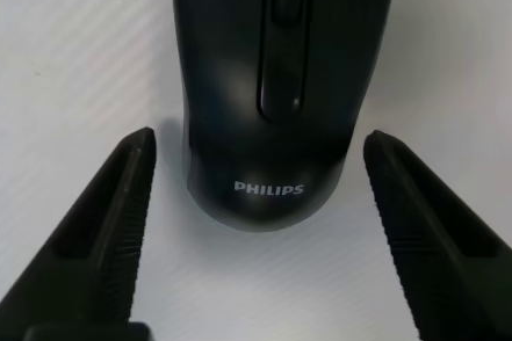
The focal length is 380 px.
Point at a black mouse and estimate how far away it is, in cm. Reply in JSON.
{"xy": [280, 7], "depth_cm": 8.9}
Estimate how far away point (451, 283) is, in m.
0.075
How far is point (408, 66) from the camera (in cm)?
12.8
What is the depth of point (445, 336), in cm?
7.7
